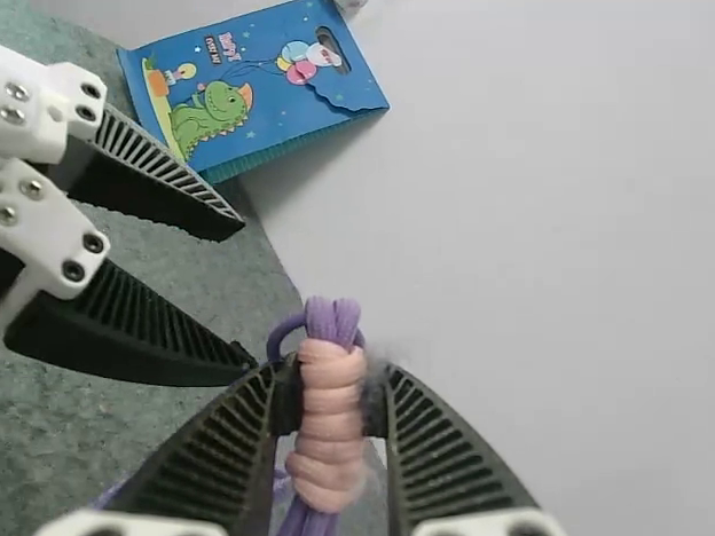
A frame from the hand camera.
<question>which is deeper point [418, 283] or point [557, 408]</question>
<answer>point [418, 283]</answer>
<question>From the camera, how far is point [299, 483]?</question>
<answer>11.6 cm</answer>
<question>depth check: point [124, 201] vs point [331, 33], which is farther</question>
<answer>point [331, 33]</answer>
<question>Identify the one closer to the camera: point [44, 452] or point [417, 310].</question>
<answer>point [44, 452]</answer>
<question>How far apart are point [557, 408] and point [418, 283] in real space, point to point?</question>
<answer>18.5 cm</answer>
